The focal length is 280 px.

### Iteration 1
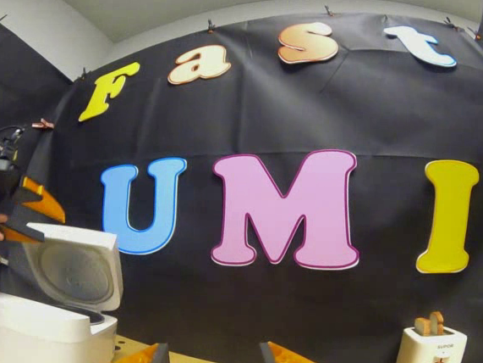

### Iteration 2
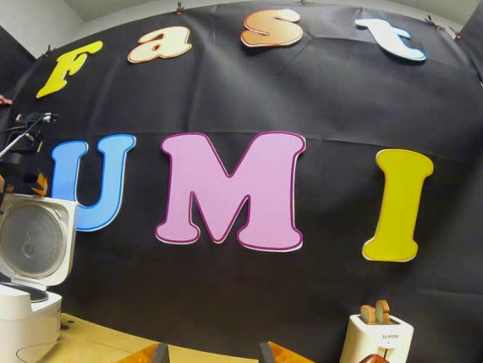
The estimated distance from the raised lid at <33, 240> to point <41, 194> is 12.8 centimeters.
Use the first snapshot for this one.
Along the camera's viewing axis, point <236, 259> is 62.8 centimeters out.
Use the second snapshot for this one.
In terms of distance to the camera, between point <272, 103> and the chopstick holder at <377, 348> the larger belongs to point <272, 103>.
